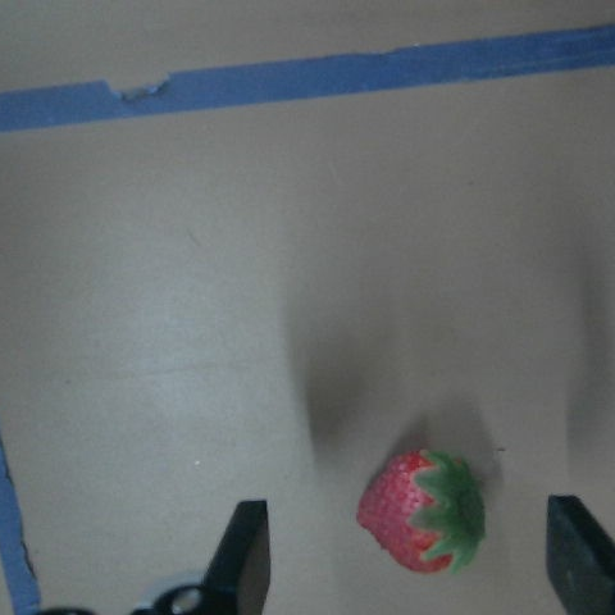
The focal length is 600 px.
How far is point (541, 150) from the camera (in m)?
0.158
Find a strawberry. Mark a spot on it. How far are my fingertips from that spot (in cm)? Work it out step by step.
Where the fingertips would meet: pixel (405, 523), depth ≈ 16.0 cm
Strawberry: pixel (423, 506), depth ≈ 14.8 cm
Forward = object depth - fingertip depth = 14.8 - 16.0 = -1.2 cm
Right of the fingertips ≈ 0.4 cm
Down from the fingertips ≈ -0.8 cm
Total distance = √(forward² + right² + down²) = √((-1.2)² + 0.4² + (-0.8)²) = 1.5 cm
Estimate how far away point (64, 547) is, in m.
0.186
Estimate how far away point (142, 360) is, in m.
0.172
